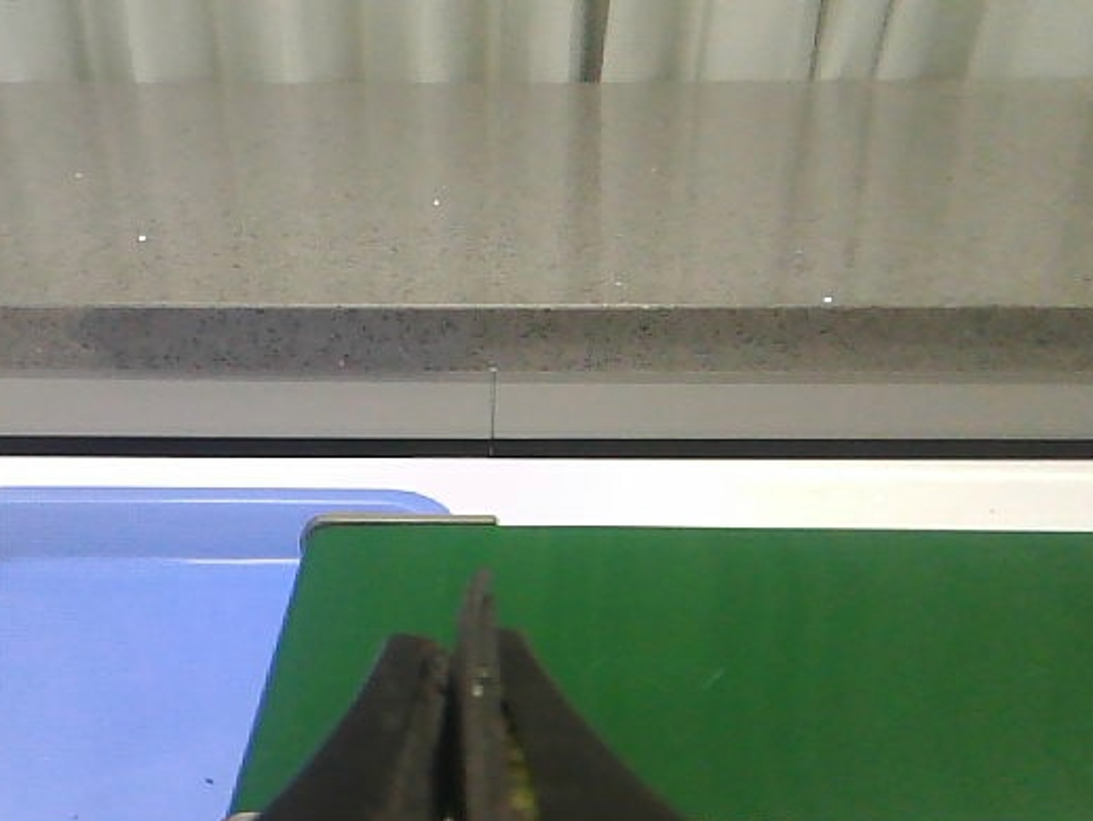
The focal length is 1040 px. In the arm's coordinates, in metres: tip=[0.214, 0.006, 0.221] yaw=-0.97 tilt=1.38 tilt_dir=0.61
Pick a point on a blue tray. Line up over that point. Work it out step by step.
Blue tray: at (15, 716)
Spot straight below the gripper: below the image
Gap right in the image: about -0.169 m
Gap up in the image: about 0.222 m
Image right, in the arm's axes = (cos(yaw), sin(yaw)) = (cos(-0.97), sin(-0.97)) = (0.565, -0.825)
Image up, in the arm's axes = (-sin(yaw), cos(yaw)) = (0.825, 0.565)
Move = gap right * image right + gap up * image up = -0.169 * (0.565, -0.825) + 0.222 * (0.825, 0.565) = (0.088, 0.265) m
Goal = tip + move = (0.214, 0.006) + (0.088, 0.265) = (0.302, 0.271) m
Distance to move = sqrt(0.088^2 + 0.265^2) = 0.279 m
Lined up before the move (within 0.02 m)? 0.279 >= 0.02, so no
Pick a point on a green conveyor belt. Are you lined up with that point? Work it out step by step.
Green conveyor belt: at (836, 680)
Spot straight below the gripper: below the image
Gap right in the image: about 0.128 m
Gap up in the image: about 0.171 m
Image right, in the arm's axes = (cos(yaw), sin(yaw)) = (cos(-0.97), sin(-0.97)) = (0.565, -0.825)
Image up, in the arm's axes = (-sin(yaw), cos(yaw)) = (0.825, 0.565)
Move = gap right * image right + gap up * image up = 0.128 * (0.565, -0.825) + 0.171 * (0.825, 0.565) = (0.213, -0.009) m
Goal = tip + move = (0.214, 0.006) + (0.213, -0.009) = (0.427, -0.003) m
Distance to move = sqrt(0.213^2 + (-0.009)^2) = 0.213 m
Lined up (within 0.02 m)? 0.213 >= 0.02, so no
